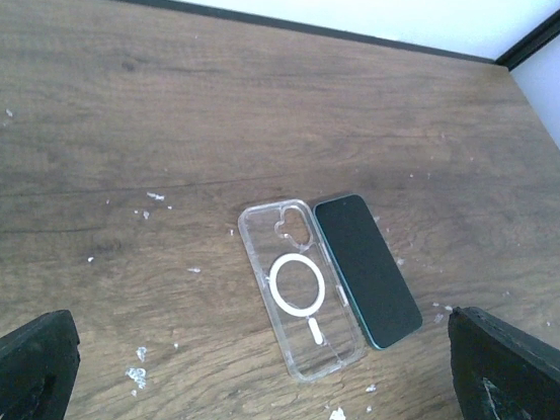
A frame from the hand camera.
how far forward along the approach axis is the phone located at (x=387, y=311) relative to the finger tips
218 millimeters
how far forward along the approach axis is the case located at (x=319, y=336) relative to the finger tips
182 millimeters
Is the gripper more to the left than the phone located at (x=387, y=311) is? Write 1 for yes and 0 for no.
1
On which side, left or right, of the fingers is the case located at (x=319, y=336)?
right
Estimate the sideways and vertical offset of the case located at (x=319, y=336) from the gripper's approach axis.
right by 51 millimeters, then down by 185 millimeters
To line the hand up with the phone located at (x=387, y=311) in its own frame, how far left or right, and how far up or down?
right by 120 millimeters, then down by 190 millimeters
